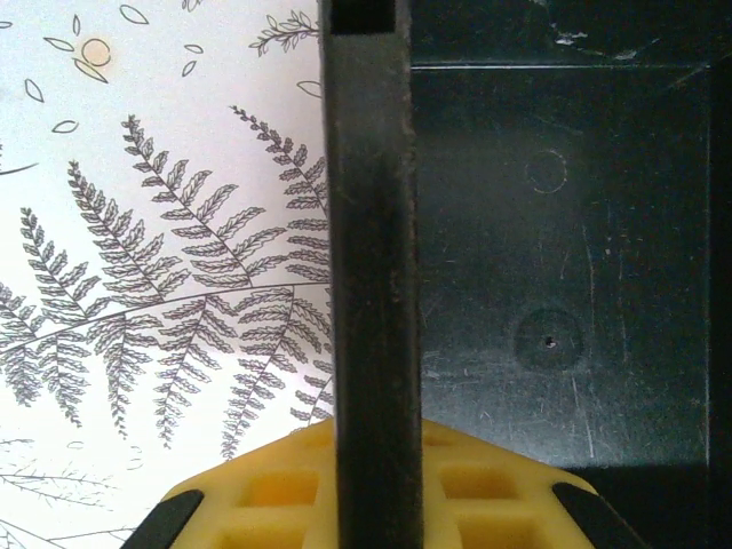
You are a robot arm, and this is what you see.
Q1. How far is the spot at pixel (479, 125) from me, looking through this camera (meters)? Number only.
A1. 0.121

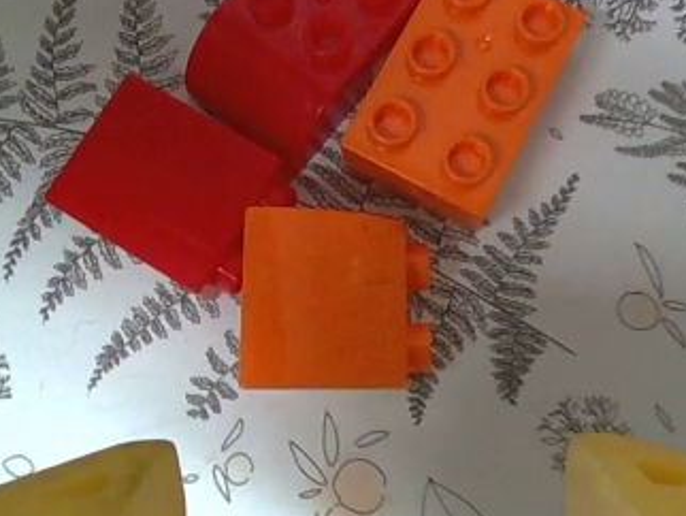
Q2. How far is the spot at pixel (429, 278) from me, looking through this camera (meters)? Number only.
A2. 0.163

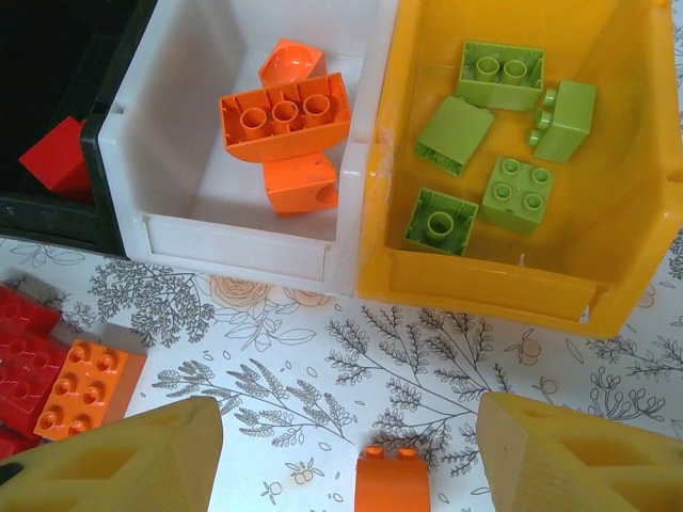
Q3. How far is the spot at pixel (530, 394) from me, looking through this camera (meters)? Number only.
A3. 0.208

